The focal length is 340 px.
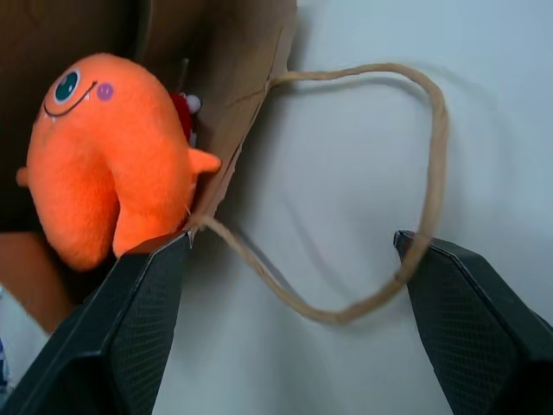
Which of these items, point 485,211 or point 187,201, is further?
point 187,201

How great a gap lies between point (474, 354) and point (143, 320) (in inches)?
2.50

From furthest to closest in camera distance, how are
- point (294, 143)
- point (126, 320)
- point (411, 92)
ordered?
point (294, 143) → point (411, 92) → point (126, 320)

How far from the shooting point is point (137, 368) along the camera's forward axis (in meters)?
0.063

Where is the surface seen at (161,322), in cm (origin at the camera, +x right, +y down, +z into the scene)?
(-2.4, 2.5, 7.4)

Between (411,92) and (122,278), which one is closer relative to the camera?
(122,278)

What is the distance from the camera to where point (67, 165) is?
141 millimetres

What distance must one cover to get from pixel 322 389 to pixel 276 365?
23 mm

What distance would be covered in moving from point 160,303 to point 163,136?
0.087m

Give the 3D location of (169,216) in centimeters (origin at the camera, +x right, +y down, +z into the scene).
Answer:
(-4.3, 0.4, 14.4)

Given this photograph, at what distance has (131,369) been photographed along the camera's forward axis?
6.1cm

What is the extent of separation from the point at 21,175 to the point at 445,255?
17.6 cm

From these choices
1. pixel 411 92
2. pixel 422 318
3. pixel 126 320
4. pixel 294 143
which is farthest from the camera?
pixel 294 143

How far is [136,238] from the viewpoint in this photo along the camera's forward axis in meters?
0.143

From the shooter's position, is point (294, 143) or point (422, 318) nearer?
point (422, 318)

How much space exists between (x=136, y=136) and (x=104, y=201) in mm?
34

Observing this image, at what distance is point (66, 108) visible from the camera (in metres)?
0.139

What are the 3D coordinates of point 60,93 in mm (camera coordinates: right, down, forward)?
(-89, -48, 142)

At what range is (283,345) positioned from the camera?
13.6 centimetres

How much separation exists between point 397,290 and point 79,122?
13.4 cm

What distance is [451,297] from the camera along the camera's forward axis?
7.2 centimetres

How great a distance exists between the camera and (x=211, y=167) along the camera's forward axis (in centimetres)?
15.1

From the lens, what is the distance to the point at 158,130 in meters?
0.141
